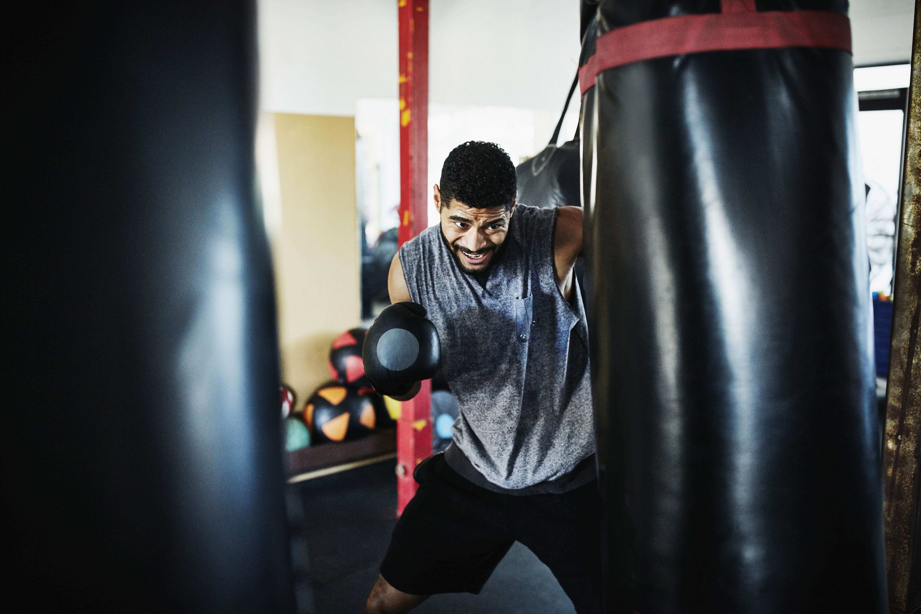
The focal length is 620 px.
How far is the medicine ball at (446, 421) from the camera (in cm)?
356.2
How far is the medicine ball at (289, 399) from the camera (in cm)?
363.1
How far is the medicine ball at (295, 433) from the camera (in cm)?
344.3
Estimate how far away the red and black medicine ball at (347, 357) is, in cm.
366.8
